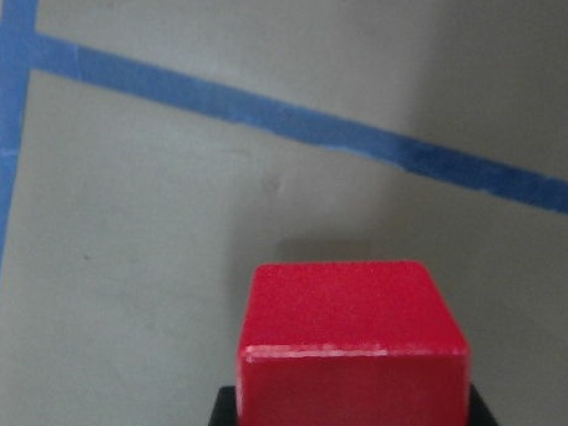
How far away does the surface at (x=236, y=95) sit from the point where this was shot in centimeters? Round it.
Approximately 17 centimetres.
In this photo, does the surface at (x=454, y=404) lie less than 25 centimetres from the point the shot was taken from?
Yes.
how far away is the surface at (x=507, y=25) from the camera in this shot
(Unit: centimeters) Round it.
Approximately 16 centimetres.
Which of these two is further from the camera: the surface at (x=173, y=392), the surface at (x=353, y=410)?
The surface at (x=173, y=392).
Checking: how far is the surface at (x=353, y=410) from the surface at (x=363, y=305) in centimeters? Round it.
Approximately 3 centimetres.
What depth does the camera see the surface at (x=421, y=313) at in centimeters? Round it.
Approximately 14 centimetres.
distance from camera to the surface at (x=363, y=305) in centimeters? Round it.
Approximately 14 centimetres.
